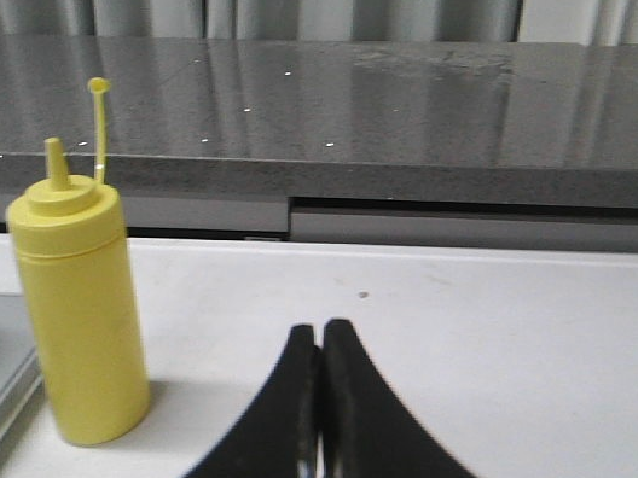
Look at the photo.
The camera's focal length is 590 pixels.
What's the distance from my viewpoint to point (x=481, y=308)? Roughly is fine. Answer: about 53 cm
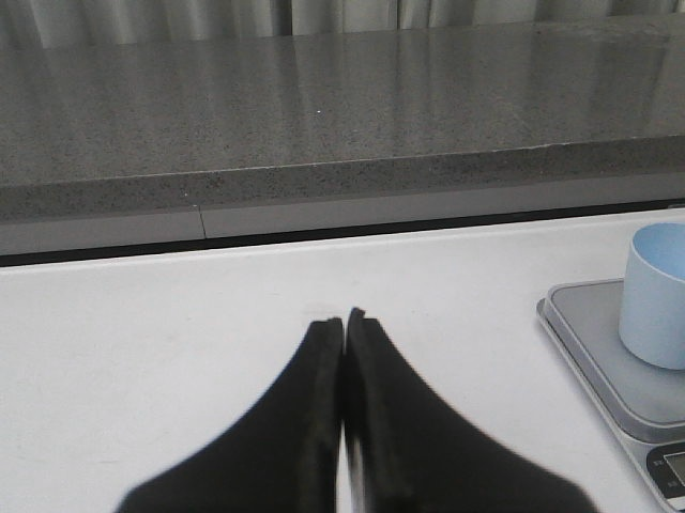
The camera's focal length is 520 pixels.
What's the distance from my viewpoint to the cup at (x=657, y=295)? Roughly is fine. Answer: about 33 cm
